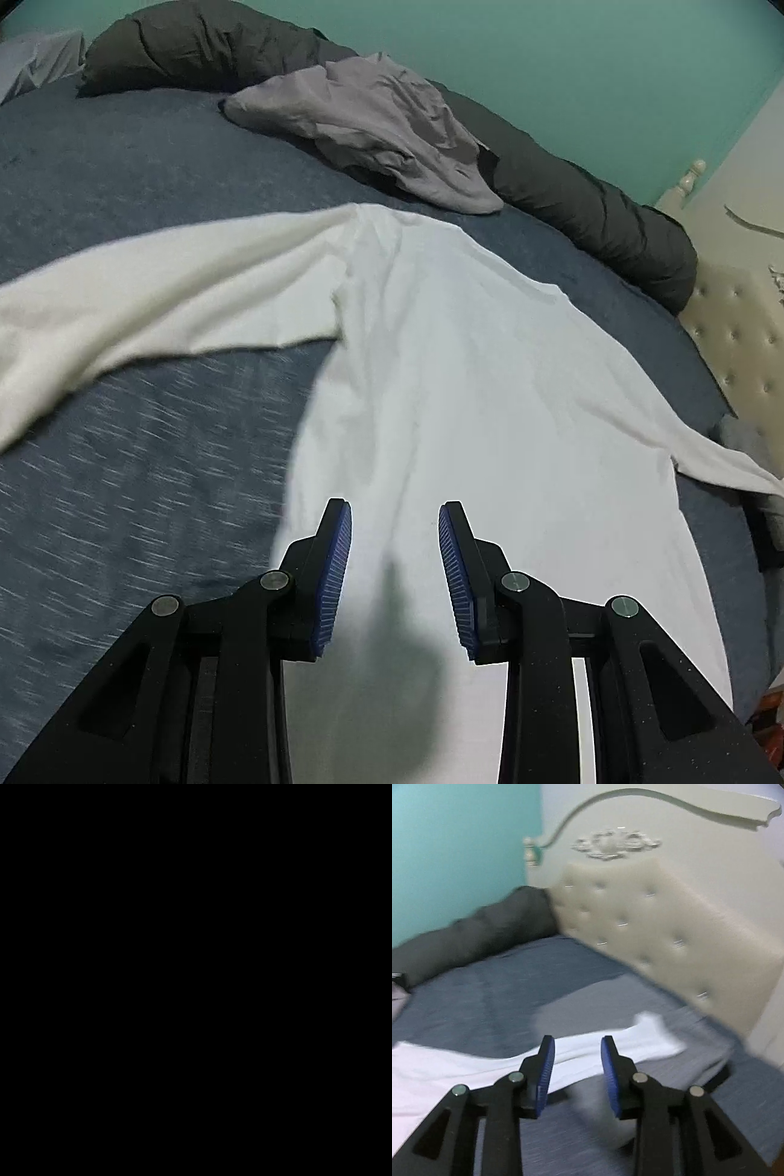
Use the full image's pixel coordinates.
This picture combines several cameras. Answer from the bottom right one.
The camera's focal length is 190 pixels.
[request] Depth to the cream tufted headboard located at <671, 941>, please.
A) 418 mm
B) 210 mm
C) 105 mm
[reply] A)
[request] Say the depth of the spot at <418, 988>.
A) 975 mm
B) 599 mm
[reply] B)
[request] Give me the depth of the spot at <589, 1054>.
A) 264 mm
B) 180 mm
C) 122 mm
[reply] A)
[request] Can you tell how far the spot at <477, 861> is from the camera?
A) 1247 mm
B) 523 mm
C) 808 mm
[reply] C)
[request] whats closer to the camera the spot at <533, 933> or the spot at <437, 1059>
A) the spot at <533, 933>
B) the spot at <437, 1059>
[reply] B)
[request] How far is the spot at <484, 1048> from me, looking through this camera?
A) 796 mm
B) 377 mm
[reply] B)
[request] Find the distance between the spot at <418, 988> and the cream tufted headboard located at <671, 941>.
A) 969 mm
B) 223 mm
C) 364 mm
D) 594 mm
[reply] A)
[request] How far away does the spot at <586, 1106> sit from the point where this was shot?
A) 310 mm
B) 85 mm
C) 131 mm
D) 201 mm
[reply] D)
